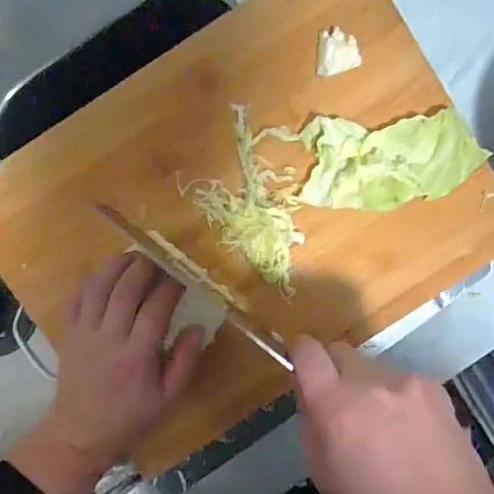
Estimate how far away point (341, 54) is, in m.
0.354
